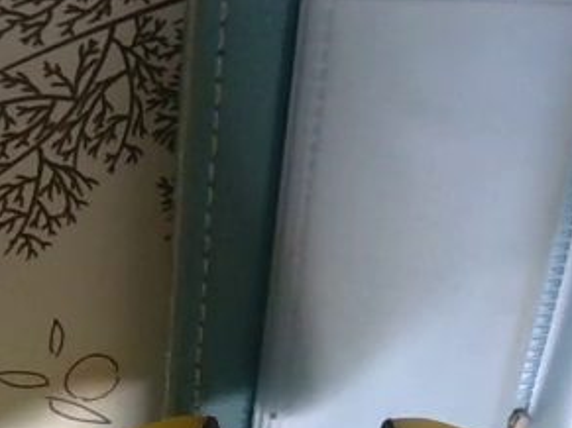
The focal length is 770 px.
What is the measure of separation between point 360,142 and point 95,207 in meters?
0.033

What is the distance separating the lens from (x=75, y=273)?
96 mm

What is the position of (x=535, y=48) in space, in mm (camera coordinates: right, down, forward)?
(34, -23, 104)

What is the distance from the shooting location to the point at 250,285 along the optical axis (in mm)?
92

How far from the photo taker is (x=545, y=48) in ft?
0.344

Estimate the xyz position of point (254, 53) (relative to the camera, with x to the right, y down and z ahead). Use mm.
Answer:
(-3, -17, 81)

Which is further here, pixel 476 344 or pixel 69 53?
pixel 476 344

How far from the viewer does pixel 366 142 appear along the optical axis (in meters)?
0.091

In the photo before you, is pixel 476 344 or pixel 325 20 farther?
pixel 476 344

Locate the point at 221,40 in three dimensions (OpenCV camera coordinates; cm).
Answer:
(-0.7, -1.8, 7.9)

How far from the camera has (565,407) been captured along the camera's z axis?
149 millimetres

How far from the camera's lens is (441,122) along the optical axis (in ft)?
0.320

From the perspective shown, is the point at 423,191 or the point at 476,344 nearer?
the point at 423,191

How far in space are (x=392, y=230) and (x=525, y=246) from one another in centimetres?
3.1

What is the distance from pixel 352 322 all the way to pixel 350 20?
40mm

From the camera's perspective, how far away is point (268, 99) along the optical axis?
84 mm

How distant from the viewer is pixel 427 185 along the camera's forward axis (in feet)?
0.329

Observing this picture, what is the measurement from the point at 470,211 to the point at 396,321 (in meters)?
0.019

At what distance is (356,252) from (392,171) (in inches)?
0.44

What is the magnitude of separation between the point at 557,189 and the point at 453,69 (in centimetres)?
3.6

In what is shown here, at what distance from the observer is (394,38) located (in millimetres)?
88
